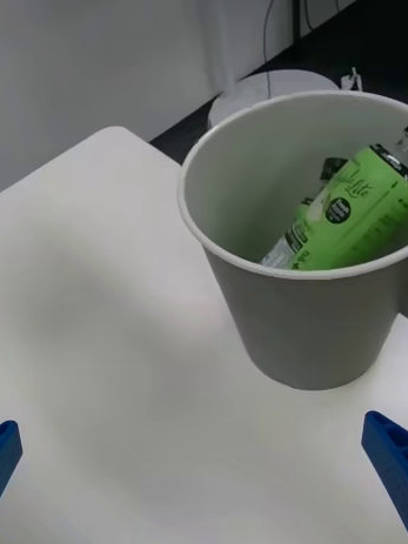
(1) Depth of the gray bin at (318,322) from the viewer? I need it in centimeters. Round it.
Solution: 35
(2) Please tell me whether the plastic bottle at (361,208) or the point at (141,107) is farther from the camera.
Solution: point at (141,107)
(3) Does the gap between the lens and the point at (249,187) exceed 100 cm?
Solution: no
(4) Along the viewing direction, how far away is the point at (235,514)? I need it in centimeters. Round it.
Solution: 42
